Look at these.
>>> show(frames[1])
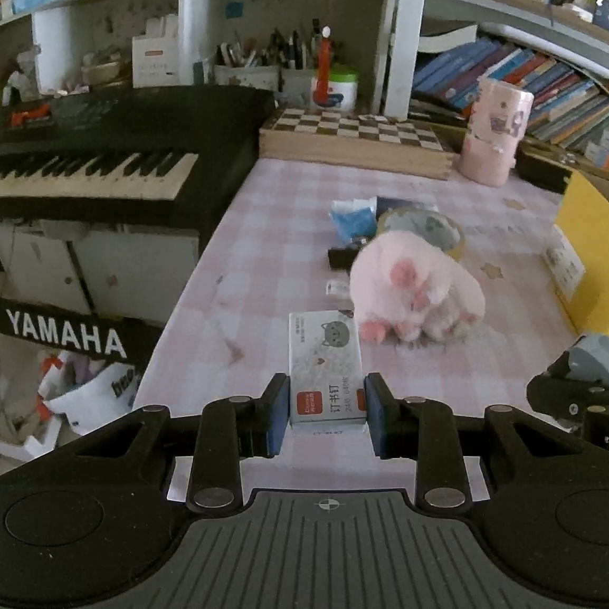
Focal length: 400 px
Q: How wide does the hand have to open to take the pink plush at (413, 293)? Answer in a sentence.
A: A grasp on the pink plush at (413, 293) requires a jaw opening of about 100 millimeters.
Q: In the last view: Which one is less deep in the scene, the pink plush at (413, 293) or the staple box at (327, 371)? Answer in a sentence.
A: Looking at the pink plush at (413, 293) and the staple box at (327, 371), what sits nearer the lens is the staple box.
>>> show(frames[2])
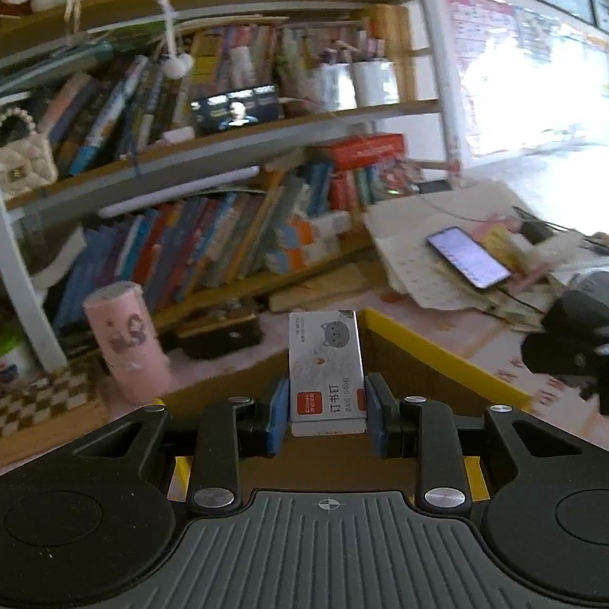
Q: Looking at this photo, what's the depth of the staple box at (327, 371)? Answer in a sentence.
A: Looking through the camera, the staple box at (327, 371) is about 150 millimeters away.
